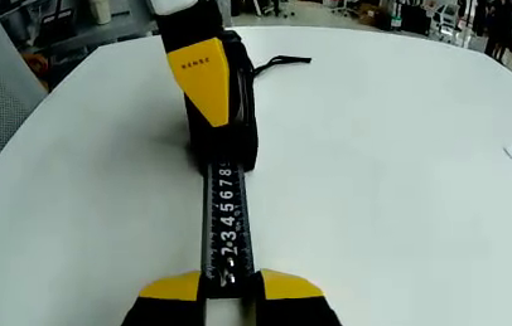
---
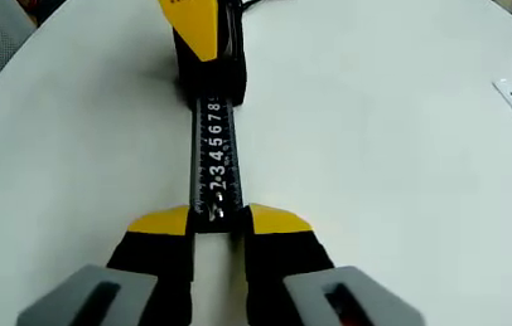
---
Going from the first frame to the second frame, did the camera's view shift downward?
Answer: Yes.
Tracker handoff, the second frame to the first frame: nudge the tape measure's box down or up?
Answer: Down.
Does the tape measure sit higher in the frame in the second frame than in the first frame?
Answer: Yes.
